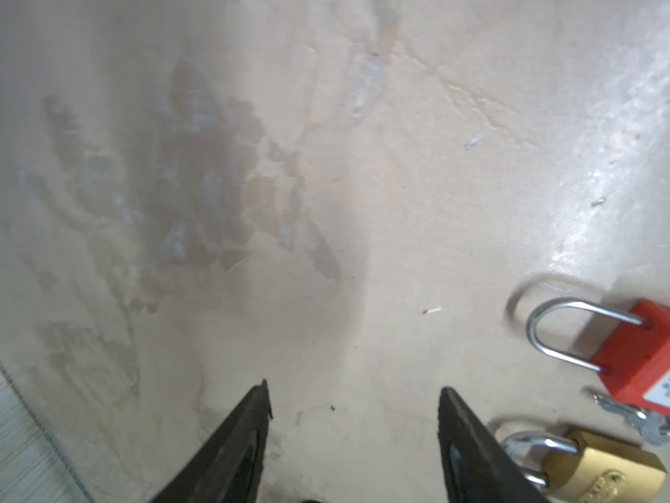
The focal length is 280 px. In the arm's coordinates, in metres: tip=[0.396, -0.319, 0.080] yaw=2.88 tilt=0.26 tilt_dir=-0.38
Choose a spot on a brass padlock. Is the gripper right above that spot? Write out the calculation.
Brass padlock: pixel (597, 468)
Spot straight below the gripper: (381, 294)
Offset right in the image ≈ 0.119 m
Offset up in the image ≈ -0.075 m
Image right, in the arm's axes = (cos(yaw), sin(yaw)) = (cos(2.88), sin(2.88)) = (-0.966, 0.259)
Image up, in the arm's axes = (-sin(yaw), cos(yaw)) = (-0.259, -0.966)
Move = offset right × image right + offset up × image up = 0.119 × (-0.966, 0.259) + (-0.075) × (-0.259, -0.966) = (-0.096, 0.103) m
New position = tip + move = (0.396, -0.319) + (-0.096, 0.103) = (0.300, -0.216) m
Distance to move = √((-0.096)² + 0.103²) = 0.141 m
Lined up (within 0.02 m)? 0.141 ≥ 0.02, so no
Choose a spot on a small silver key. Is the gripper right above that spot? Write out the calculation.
Small silver key: pixel (658, 428)
Spot straight below the gripper: (381, 294)
Offset right in the image ≈ 0.143 m
Offset up in the image ≈ -0.052 m
Image right, in the arm's axes = (cos(yaw), sin(yaw)) = (cos(2.88), sin(2.88)) = (-0.966, 0.259)
Image up, in the arm's axes = (-sin(yaw), cos(yaw)) = (-0.259, -0.966)
Move = offset right × image right + offset up × image up = 0.143 × (-0.966, 0.259) + (-0.052) × (-0.259, -0.966) = (-0.125, 0.087) m
New position = tip + move = (0.396, -0.319) + (-0.125, 0.087) = (0.271, -0.232) m
Distance to move = √((-0.125)² + 0.087²) = 0.152 m
Lined up (within 0.02 m)? 0.152 ≥ 0.02, so no
